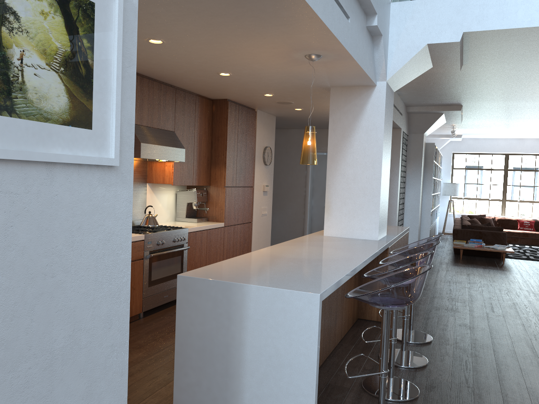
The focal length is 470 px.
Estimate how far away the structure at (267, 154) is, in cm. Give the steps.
Endpoints: (267, 146), (267, 165)
Actual size: about 30.8 cm
Size in pixels = 165 - 146 = 19 px
Distance = focal length * actual size / size in pixels = 470 * 30.8 / 19 = 761.9 cm
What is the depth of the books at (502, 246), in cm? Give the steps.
Endpoints: (493, 245), (510, 246)
Actual size: about 35.3 cm
Size in pixels = sqrt((510 - 493)^2 + (246 - 245)^2) = 17 px
Distance = focal length * actual size / size in pixels = 470 * 35.3 / 17 = 975.9 cm
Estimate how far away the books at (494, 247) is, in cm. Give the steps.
Endpoints: (484, 245), (506, 248)
Actual size: about 43.8 cm
Size in pixels = sqrt((506 - 484)^2 + (248 - 245)^2) = 22 px
Distance = focal length * actual size / size in pixels = 470 * 43.8 / 22 = 935.7 cm
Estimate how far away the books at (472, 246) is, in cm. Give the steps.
Endpoints: (464, 245), (482, 246)
Actual size: about 38.0 cm
Size in pixels = sqrt((482 - 464)^2 + (246 - 245)^2) = 18 px
Distance = focal length * actual size / size in pixels = 470 * 38.0 / 18 = 992.2 cm
